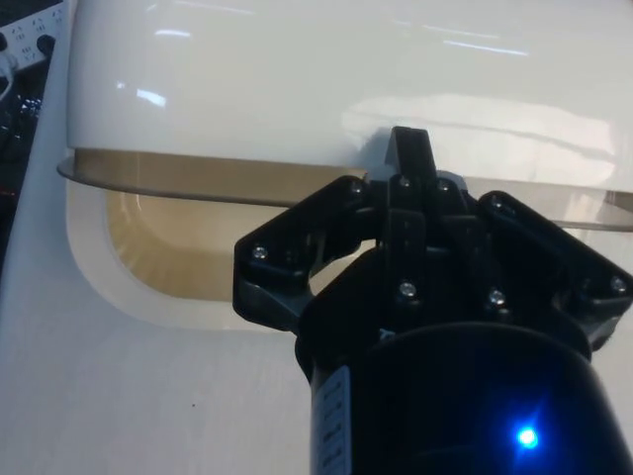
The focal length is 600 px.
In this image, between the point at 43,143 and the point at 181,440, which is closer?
the point at 43,143

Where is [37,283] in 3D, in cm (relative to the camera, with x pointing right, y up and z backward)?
(-23.9, -3.0, -51.5)

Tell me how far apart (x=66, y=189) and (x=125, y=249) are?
0.185 feet

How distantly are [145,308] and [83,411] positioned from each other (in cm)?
21.2

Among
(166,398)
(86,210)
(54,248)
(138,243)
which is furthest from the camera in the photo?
(166,398)

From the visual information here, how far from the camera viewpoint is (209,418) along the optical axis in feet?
1.840

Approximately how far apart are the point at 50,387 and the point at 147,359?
0.086m

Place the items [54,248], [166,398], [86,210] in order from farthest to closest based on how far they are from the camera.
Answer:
[166,398] > [54,248] > [86,210]

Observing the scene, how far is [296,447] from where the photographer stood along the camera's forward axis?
0.579m

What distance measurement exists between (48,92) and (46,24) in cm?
87.6

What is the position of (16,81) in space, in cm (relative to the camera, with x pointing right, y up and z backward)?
(-62.9, 34.7, -126.5)

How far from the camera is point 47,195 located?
1.650 ft

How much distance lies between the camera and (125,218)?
46.6 cm

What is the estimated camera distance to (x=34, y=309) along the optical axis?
1.702 ft

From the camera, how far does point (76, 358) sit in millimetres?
532

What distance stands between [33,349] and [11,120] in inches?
36.56

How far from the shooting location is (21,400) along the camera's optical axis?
0.533m

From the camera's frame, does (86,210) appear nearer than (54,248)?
Yes

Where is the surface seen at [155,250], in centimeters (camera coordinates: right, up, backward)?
(-13.2, -0.2, -49.1)

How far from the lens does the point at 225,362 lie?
21.75 inches

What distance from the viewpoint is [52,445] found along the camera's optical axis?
0.545 metres

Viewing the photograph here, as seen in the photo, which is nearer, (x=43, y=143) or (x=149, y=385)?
(x=43, y=143)

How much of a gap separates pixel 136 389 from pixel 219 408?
0.076 metres
